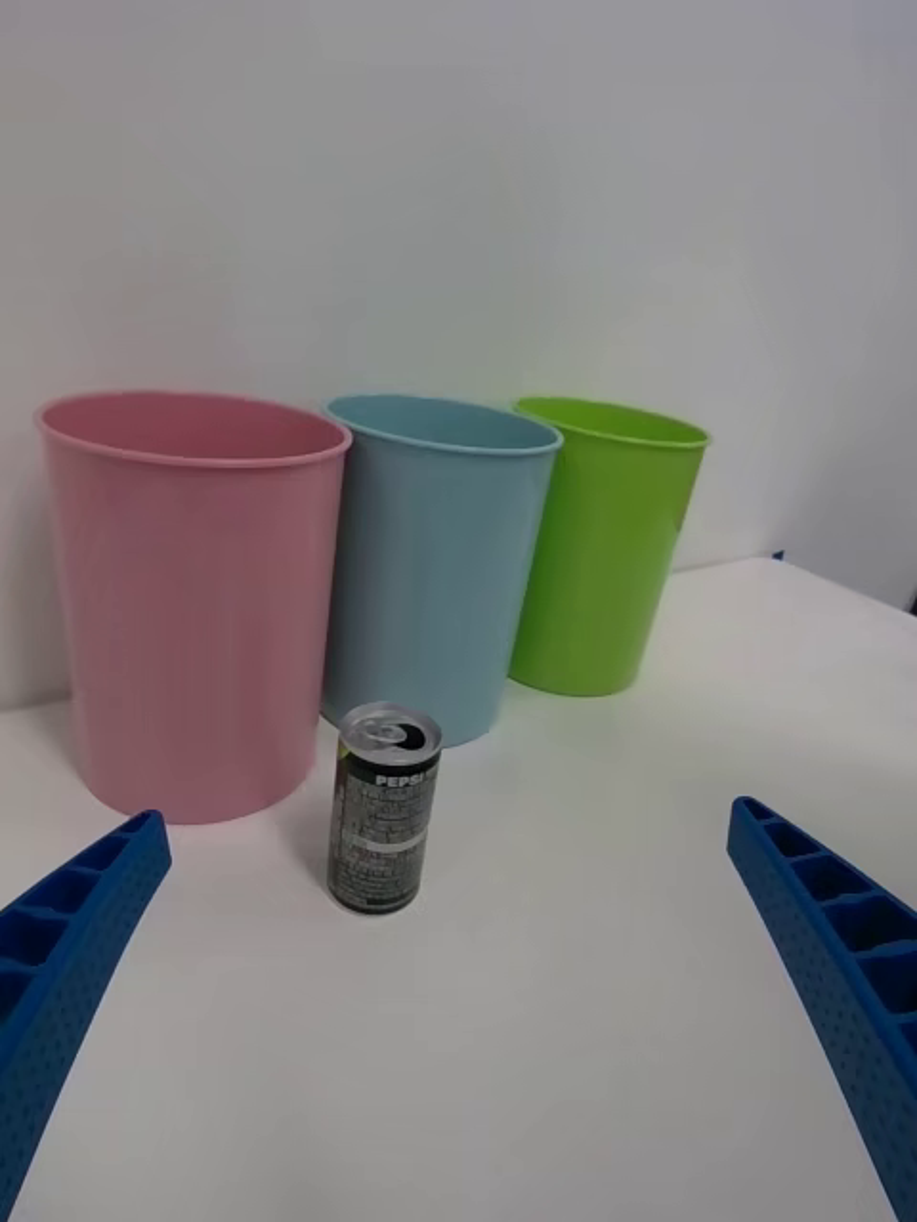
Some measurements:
Query: From the viewpoint of someone looking back toward the camera, is the lime green bin seen at (x=600, y=541) on their right or left?
Result: Left
Query: Suppose the picture is rotated 270 degrees clockwise. Is the pink bin seen at (x=188, y=598) then in the top or bottom half?
Result: Bottom
Query: Is it true that the part of the pink bin seen at (x=188, y=598) is anywhere but the right half of the image?
Result: Yes
Query: Where would you grab the lime green bin seen at (x=600, y=541), its left or right side, to pull it in toward the middle of the image?
Result: Left
